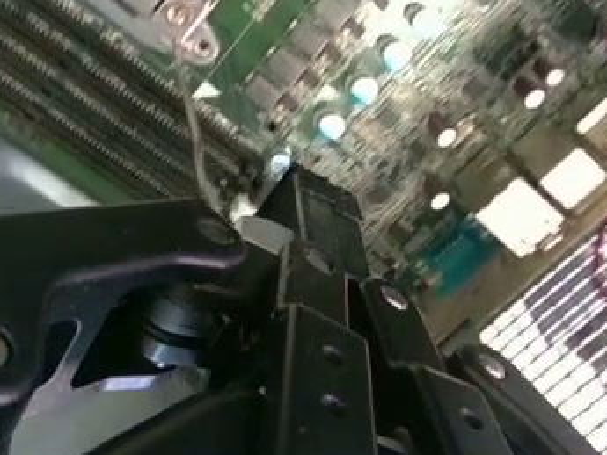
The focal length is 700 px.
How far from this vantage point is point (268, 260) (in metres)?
0.127

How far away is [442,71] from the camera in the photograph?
0.222m

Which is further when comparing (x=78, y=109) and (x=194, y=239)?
(x=78, y=109)

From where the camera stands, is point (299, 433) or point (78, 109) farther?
point (78, 109)

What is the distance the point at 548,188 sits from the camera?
0.211 m

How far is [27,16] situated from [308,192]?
0.363ft

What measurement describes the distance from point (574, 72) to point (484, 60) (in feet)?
0.091

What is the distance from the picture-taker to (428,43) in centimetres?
21.7

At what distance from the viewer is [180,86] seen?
21.8 centimetres

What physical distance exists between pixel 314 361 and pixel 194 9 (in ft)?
0.468

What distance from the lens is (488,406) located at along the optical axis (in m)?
0.104

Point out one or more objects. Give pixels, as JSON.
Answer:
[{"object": "thin wire lever", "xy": [196, 137]}]

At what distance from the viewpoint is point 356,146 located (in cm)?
23.2

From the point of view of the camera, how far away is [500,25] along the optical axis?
216 millimetres

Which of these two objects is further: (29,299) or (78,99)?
(78,99)

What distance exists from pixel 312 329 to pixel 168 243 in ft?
0.084

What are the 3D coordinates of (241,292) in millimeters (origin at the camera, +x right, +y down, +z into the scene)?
(-10, 11, 115)

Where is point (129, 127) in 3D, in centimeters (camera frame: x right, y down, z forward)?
(-5.6, -3.2, 22.2)
